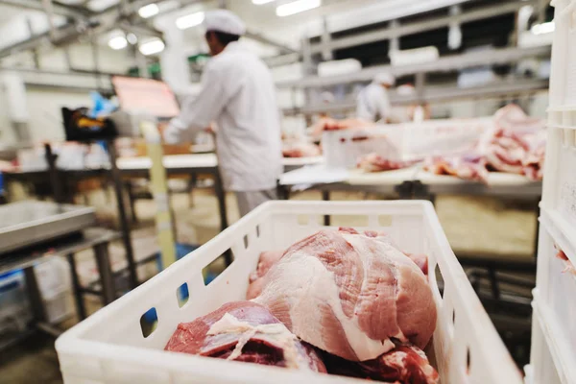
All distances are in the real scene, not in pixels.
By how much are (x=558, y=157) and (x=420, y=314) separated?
82cm

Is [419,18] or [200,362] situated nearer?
[200,362]

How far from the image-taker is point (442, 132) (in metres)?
2.67

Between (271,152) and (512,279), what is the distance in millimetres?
1973

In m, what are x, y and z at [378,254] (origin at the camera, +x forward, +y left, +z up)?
(0.66, -0.19, -0.13)

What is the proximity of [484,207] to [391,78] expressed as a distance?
254cm

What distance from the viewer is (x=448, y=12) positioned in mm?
7180

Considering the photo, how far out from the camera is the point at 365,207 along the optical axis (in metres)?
0.99

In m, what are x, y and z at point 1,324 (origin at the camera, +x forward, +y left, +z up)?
(2.44, 2.20, -1.01)

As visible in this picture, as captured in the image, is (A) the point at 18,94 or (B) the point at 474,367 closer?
(B) the point at 474,367

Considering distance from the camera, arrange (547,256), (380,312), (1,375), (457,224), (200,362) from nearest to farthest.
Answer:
1. (200,362)
2. (380,312)
3. (547,256)
4. (1,375)
5. (457,224)

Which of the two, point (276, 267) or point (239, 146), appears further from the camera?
point (239, 146)

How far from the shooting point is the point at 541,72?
6414 mm

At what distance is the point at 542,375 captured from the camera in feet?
3.69

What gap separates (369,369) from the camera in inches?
22.3

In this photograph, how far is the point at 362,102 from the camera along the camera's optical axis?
4402 mm

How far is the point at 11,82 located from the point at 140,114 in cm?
1042

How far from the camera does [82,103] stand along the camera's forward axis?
11.3 m

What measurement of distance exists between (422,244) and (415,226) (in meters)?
0.06

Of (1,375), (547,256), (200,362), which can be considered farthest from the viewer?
(1,375)

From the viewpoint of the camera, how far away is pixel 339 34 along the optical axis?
8.16 meters

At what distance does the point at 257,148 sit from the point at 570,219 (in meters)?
1.88

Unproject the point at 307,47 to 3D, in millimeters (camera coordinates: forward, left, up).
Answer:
(5336, -330, 2425)
